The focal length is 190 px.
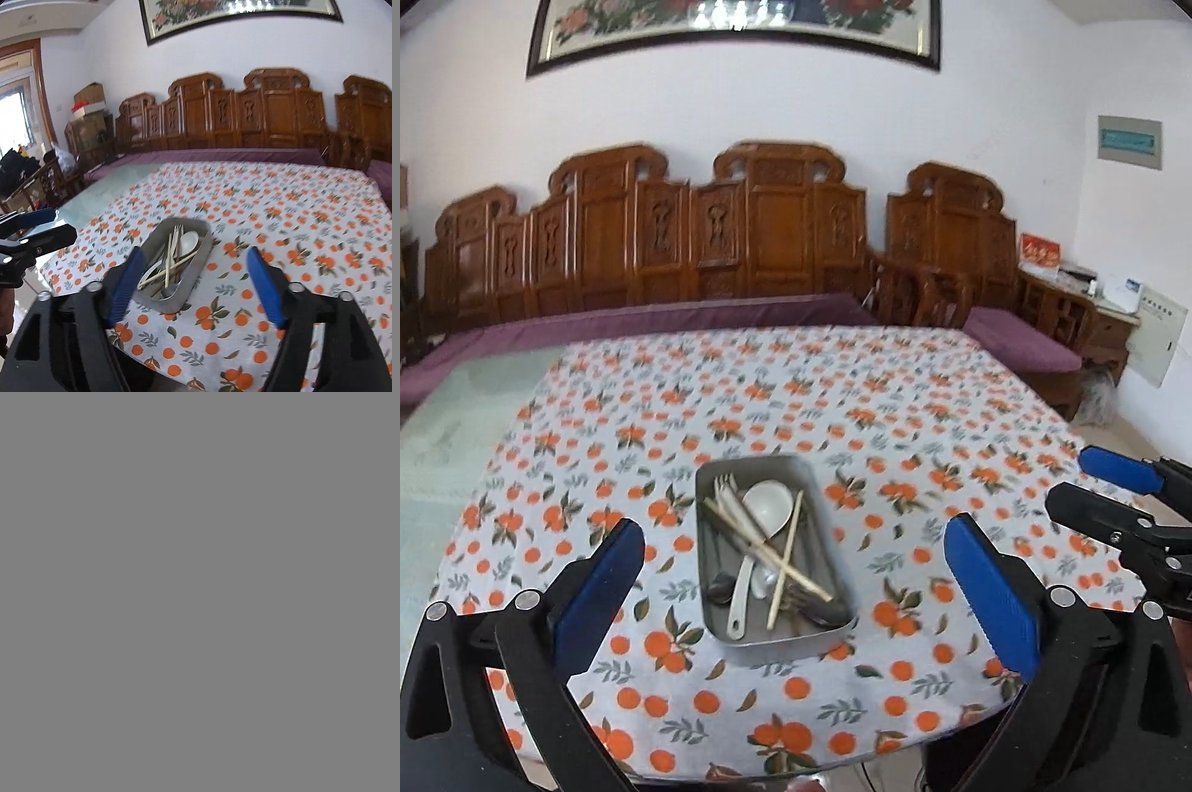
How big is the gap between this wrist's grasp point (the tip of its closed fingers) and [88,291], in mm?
78

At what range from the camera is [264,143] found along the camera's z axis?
131.7cm

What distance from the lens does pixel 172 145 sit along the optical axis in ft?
5.600

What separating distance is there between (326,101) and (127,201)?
1521 millimetres

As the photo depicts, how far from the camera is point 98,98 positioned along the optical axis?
6.105ft

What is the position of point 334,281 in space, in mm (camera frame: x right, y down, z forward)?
(260, 157, 248)

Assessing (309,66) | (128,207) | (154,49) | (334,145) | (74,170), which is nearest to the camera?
(128,207)

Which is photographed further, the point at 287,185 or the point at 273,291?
the point at 287,185

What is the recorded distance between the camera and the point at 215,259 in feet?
1.219

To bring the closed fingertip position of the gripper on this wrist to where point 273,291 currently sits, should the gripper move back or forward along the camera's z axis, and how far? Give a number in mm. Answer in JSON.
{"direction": "back", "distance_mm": 53}

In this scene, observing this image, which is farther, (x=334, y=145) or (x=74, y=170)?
(x=74, y=170)

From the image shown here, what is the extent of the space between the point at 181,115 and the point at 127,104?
746 mm

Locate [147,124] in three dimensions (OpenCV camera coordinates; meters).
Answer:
(-0.503, -0.740, 1.777)

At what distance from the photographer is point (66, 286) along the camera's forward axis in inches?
13.36

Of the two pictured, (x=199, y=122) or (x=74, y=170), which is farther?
(x=74, y=170)

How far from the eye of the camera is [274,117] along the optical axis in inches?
48.55

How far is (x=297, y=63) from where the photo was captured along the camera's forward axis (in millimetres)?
996

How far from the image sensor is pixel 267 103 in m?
1.223

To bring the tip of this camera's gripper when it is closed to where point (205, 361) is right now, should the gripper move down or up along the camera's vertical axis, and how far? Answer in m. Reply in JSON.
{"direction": "down", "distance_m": 0.197}

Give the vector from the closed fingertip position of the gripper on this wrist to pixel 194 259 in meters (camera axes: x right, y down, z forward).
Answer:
(-0.003, 0.072, 0.192)

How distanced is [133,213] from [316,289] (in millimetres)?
556

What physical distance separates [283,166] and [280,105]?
76.7cm

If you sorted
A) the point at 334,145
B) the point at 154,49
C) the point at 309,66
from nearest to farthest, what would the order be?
1. the point at 334,145
2. the point at 309,66
3. the point at 154,49

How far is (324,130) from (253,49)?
837 mm

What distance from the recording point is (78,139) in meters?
1.768

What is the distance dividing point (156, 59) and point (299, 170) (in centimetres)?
168.2

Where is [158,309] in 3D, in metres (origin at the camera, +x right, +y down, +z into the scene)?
(-0.065, 0.195, 0.273)
